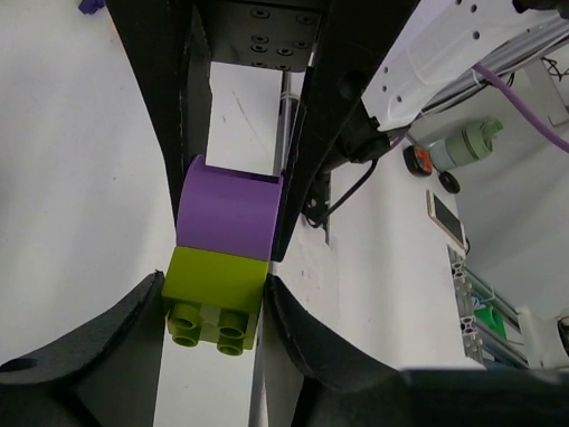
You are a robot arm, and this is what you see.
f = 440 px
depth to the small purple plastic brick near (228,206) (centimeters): 14
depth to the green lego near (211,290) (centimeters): 13
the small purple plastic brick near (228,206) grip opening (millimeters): 30
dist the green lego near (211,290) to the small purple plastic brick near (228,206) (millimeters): 27
